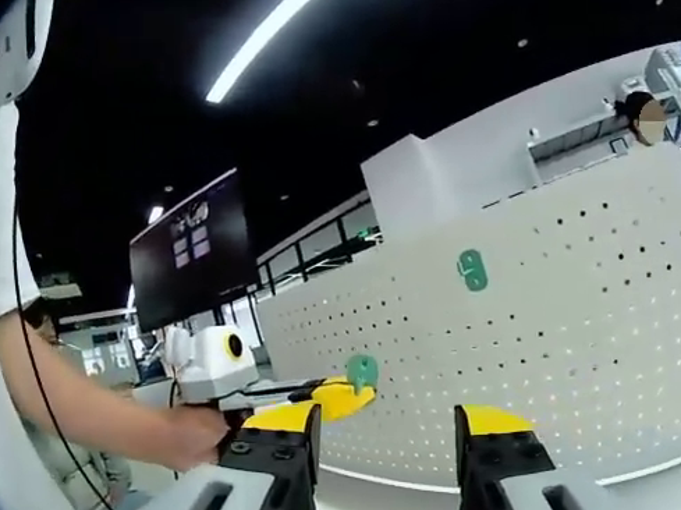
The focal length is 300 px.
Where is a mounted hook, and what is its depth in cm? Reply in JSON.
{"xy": [472, 268], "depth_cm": 30.5}
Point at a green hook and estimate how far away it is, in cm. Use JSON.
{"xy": [362, 371], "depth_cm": 22.6}
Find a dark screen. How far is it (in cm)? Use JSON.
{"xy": [191, 252], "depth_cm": 73.8}
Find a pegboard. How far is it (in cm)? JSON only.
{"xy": [588, 329], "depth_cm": 23.7}
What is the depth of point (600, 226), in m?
0.224
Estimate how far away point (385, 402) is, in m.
0.391
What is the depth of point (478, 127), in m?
2.598
